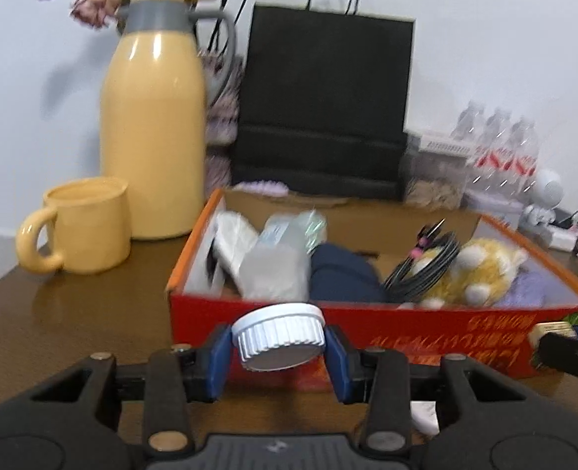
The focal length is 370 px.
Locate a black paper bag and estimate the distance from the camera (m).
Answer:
[323, 101], 0.532 m

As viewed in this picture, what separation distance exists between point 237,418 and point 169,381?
138 millimetres

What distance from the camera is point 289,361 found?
147 millimetres

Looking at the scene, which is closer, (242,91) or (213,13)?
(213,13)

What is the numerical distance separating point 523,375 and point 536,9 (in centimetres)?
73.6

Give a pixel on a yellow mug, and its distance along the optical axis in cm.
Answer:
(89, 228), 32.3 cm

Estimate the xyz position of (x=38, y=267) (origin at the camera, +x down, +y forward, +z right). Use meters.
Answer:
(0.030, 0.292, -0.239)

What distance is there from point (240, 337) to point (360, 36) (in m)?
0.506

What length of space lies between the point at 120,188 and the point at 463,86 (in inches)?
24.23

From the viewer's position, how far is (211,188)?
58.4cm

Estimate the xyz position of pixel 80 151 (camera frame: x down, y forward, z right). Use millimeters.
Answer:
(-177, 666, -432)

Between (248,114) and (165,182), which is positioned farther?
(248,114)

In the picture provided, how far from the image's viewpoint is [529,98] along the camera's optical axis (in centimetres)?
60.5

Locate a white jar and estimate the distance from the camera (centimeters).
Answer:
(278,337), 13.6 centimeters

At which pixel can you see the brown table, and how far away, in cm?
(44,329), 24.5 cm

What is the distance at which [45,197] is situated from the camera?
315 millimetres

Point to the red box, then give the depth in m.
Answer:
(377, 329), 0.204 m

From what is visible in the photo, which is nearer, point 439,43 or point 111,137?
point 111,137

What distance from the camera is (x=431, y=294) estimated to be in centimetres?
30.0

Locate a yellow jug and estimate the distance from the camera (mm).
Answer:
(154, 111), 379 mm

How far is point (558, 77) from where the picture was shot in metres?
0.581

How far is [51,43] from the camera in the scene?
1.908 ft

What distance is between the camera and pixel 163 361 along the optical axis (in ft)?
0.303
